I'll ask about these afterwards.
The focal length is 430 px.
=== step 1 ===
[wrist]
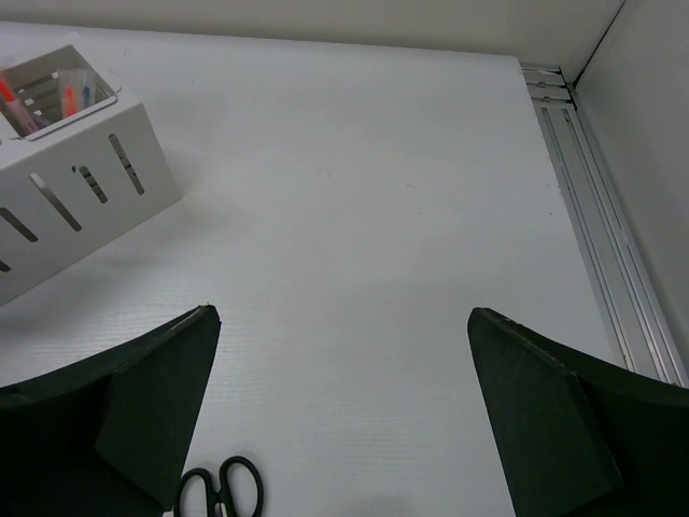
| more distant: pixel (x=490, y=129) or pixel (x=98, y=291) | pixel (x=490, y=129) |
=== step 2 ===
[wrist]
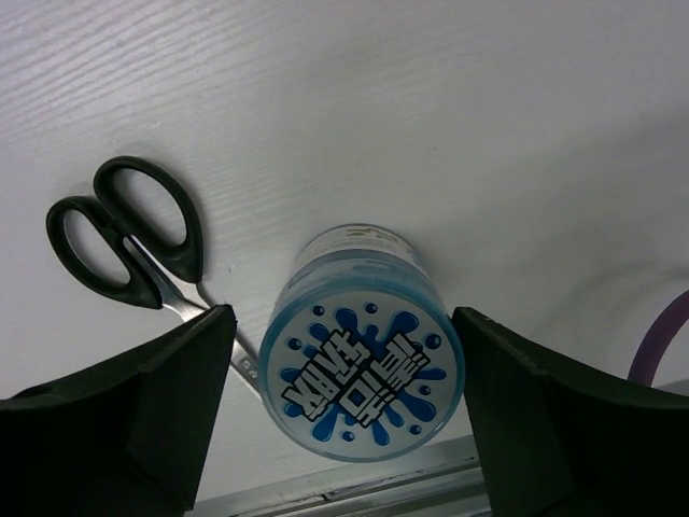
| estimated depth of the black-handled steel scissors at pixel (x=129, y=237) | 18.2 cm |
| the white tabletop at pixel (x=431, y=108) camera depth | 16.8 cm |
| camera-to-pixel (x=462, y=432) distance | 21.6 cm |
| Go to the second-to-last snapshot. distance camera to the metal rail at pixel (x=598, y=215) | 49.8 cm |
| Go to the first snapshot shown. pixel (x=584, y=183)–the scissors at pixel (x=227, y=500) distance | 51.4 cm |
